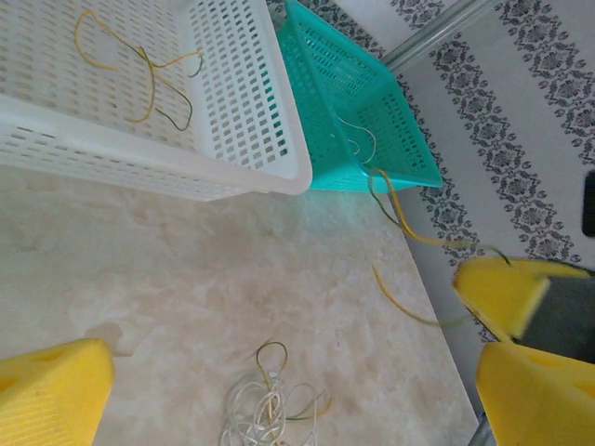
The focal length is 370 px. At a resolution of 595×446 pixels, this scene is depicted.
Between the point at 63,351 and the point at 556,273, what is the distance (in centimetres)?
21.1

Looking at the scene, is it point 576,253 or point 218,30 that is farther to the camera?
point 576,253

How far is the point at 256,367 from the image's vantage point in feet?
1.075

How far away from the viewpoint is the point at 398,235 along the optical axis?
689mm

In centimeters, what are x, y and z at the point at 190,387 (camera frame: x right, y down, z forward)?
(-7.7, 12.3, 27.6)

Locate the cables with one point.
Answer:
(270,404)

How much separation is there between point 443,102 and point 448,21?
0.153 metres

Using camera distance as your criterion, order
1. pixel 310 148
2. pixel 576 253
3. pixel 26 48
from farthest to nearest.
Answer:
pixel 576 253, pixel 310 148, pixel 26 48

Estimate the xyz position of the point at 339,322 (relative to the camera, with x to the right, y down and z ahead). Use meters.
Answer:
(0.059, 0.118, 0.446)

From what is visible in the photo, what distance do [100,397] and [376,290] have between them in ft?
1.613

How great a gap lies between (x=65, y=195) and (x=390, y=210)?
0.573m

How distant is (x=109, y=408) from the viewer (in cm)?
23.1

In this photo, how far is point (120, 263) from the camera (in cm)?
27.5

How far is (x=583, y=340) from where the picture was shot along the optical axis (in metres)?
0.174

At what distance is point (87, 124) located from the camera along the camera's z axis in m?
0.183

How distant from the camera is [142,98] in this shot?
346 millimetres

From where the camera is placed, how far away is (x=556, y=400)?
0.068 m

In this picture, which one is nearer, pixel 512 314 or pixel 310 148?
pixel 512 314
